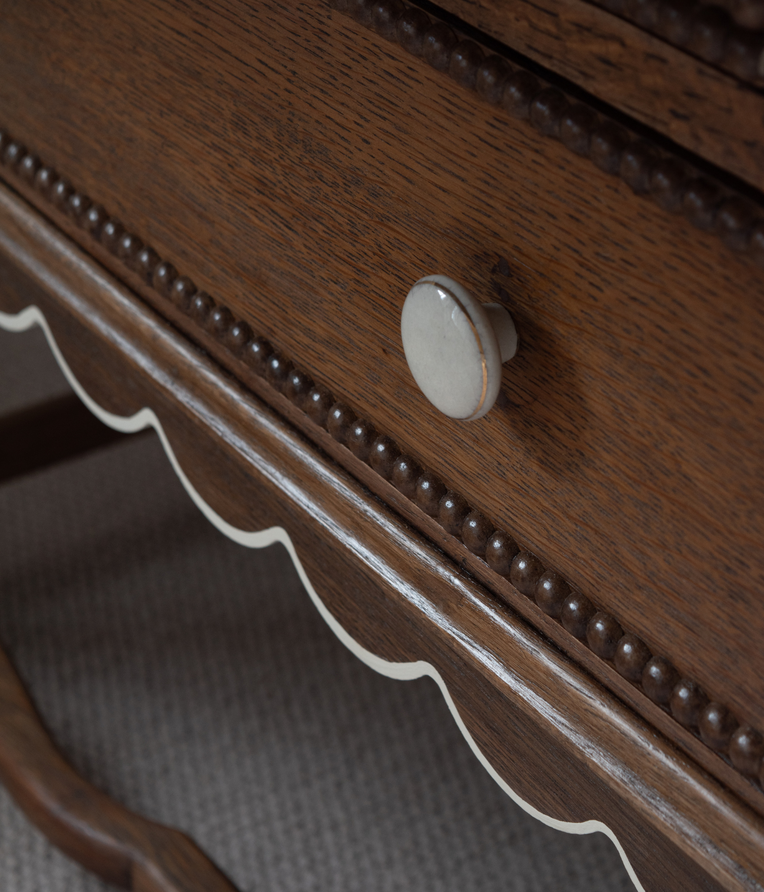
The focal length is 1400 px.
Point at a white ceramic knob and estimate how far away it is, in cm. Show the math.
Position in the image: (455, 345)
Edges: (429, 276), (480, 416)
Size in pixels = √((480 - 429)² + (416 - 276)²) = 149 px
Actual size ≈ 3.4 cm
Depth = focal length · actual size / size in pixels = 1400 · 3.4 / 149 = 31.9 cm
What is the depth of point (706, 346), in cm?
28.8
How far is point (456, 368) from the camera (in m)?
0.32
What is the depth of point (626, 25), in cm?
26.9
